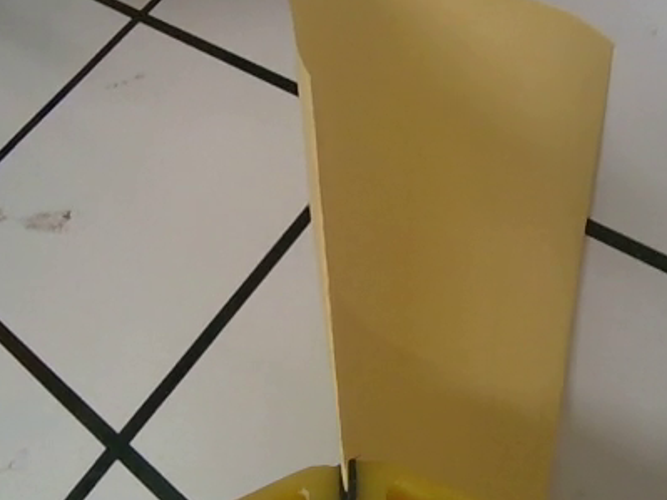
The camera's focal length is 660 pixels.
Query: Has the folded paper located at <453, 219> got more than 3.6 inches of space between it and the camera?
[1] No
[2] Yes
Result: 2
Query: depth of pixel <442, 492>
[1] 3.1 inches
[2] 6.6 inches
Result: 1
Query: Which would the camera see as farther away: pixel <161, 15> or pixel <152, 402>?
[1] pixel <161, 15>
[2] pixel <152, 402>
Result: 1
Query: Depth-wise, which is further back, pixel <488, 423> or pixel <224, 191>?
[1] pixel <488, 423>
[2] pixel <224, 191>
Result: 2
